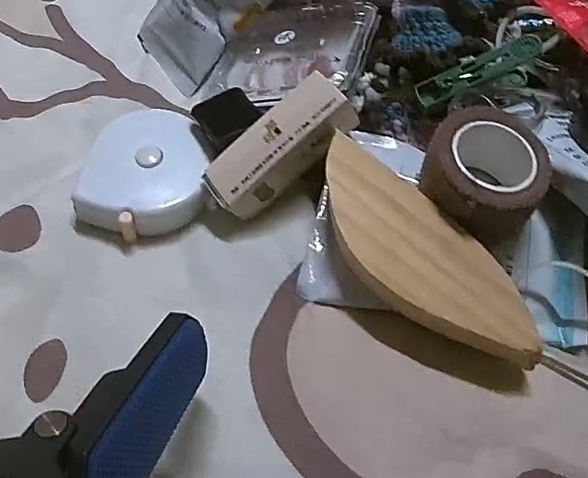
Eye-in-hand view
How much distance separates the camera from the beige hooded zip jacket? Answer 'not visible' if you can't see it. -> not visible
Can you see the brown tape roll? Return a boolean. -> true
